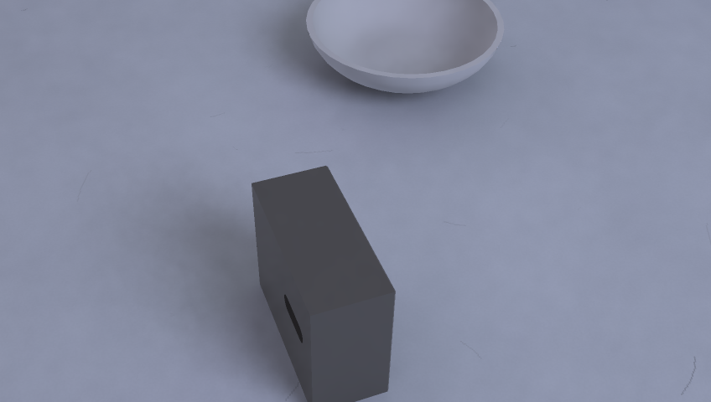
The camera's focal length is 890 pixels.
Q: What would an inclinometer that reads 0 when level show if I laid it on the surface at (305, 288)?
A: approximately 0°
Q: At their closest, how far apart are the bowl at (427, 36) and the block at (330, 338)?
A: approximately 3.7 inches
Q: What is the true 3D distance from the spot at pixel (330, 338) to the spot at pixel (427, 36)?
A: approximately 8.8 inches
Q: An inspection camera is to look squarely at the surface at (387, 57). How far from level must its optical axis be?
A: approximately 90°
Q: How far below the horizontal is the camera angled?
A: approximately 43°
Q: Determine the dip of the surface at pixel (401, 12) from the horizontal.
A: approximately 37°
